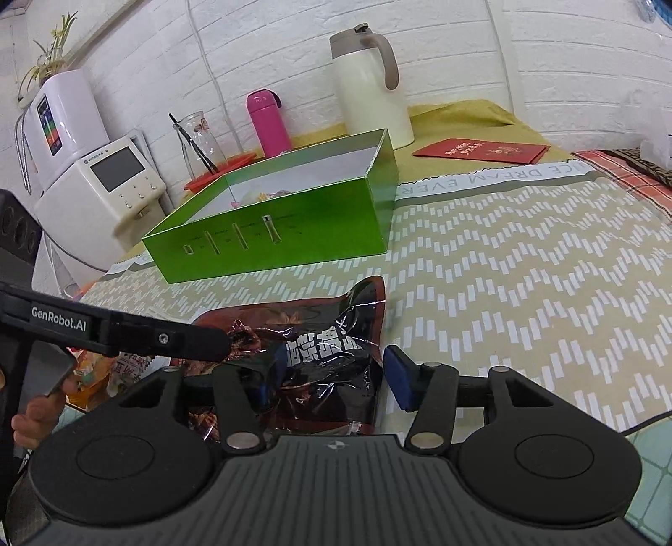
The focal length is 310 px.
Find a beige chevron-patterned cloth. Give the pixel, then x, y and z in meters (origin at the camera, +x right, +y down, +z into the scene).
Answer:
(524, 273), at (0.127, 0.000, 0.185)

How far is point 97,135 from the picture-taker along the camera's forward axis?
61.7 centimetres

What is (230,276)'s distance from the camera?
31.4cm

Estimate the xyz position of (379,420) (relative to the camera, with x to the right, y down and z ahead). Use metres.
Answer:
(0.019, 0.065, 0.126)

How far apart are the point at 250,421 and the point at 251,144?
0.767 metres

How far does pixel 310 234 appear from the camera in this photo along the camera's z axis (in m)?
0.263

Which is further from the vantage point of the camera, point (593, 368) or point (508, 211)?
point (508, 211)

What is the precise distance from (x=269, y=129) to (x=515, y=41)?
585 millimetres

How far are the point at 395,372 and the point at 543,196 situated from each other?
0.846 feet

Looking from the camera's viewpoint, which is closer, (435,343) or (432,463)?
(432,463)

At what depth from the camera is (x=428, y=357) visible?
0.525 feet

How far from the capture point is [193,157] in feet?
2.032

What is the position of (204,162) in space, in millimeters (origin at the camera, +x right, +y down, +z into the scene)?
(-297, -247, 627)

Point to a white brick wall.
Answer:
[441, 50]

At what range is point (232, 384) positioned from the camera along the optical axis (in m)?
0.081

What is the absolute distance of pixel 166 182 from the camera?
31.80 inches

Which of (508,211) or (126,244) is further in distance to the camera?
(126,244)

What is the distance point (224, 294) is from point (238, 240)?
5.4 centimetres

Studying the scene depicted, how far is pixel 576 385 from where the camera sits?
11.1cm
